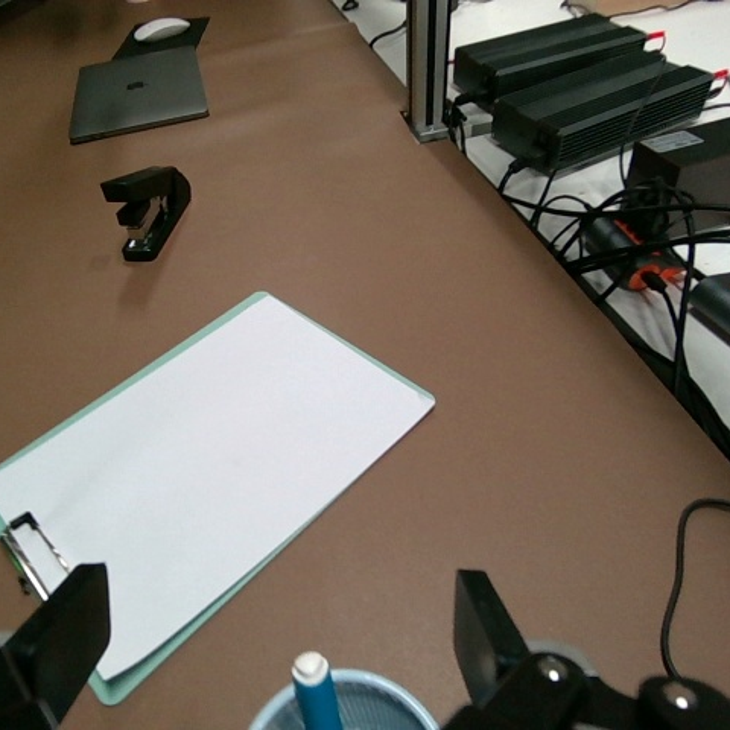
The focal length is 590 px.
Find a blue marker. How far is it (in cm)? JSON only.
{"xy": [312, 700], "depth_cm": 21.9}
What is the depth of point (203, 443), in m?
0.464
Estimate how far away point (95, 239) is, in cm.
68.8
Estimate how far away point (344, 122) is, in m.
0.834
